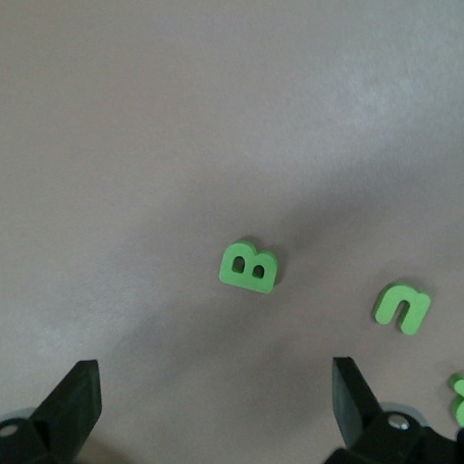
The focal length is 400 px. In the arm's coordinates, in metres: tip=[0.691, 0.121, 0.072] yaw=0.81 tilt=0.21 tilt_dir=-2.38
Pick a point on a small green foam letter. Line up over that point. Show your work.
Small green foam letter: pixel (246, 269)
Where the gripper would land: (248, 309)
Error right in the picture ≈ 0.000 m
Error up in the picture ≈ 0.025 m
Picture right, in the arm's axes = (cos(yaw), sin(yaw)) = (cos(0.81), sin(0.81)) = (0.689, 0.724)
Picture up, in the arm's axes = (-sin(yaw), cos(yaw)) = (-0.724, 0.689)
Move = error right × picture right + error up × picture up = 0.000 × (0.689, 0.724) + 0.025 × (-0.724, 0.689) = (-0.018, 0.017) m
Goal = tip + move = (0.691, 0.121) + (-0.018, 0.017) = (0.673, 0.138) m
Distance to move = √((-0.018)² + 0.017²) = 0.025 m
Lined up before the move (within 0.02 m)? 0.025 ≥ 0.02, so no
